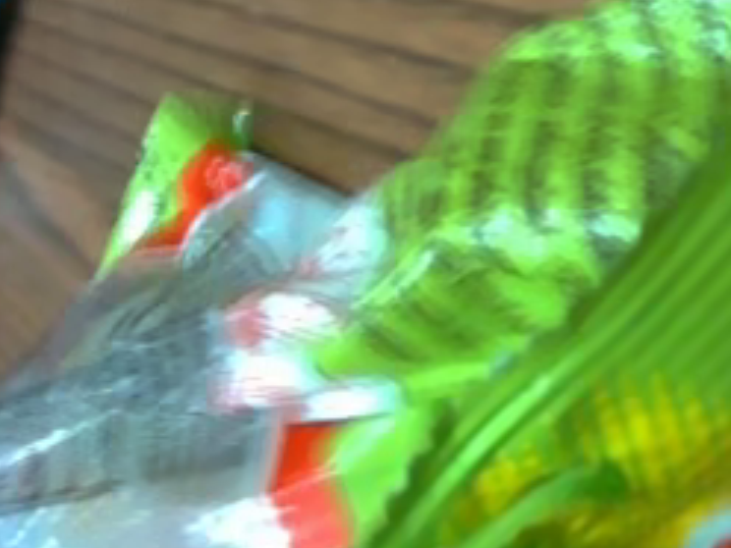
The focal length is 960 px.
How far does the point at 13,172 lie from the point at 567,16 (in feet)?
0.491

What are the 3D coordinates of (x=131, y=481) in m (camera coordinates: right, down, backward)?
(-0.026, 0.024, -0.118)

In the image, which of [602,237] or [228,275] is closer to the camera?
[602,237]

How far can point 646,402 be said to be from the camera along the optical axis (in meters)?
0.071

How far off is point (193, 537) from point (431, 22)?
7.6 cm

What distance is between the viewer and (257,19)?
6.56 inches

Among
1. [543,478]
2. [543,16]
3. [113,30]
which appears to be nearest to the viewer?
[543,478]

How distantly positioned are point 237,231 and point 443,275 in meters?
0.057

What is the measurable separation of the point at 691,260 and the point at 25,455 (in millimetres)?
95

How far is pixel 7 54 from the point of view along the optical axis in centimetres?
23.3

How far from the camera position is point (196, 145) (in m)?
0.162

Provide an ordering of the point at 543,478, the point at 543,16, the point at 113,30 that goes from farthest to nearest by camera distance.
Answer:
the point at 113,30
the point at 543,16
the point at 543,478

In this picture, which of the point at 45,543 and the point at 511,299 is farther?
the point at 45,543

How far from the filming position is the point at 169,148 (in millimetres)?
164

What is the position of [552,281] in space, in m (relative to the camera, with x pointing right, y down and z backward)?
(0.016, 0.001, -0.080)

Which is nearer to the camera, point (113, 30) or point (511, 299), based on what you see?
point (511, 299)

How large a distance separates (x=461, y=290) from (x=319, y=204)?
0.059 meters

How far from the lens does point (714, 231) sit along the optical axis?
0.231ft

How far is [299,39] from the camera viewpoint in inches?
6.26

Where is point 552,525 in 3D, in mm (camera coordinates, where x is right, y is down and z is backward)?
(14, 19, -71)

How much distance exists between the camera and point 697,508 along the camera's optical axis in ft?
0.240

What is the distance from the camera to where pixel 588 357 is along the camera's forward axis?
7.0 centimetres
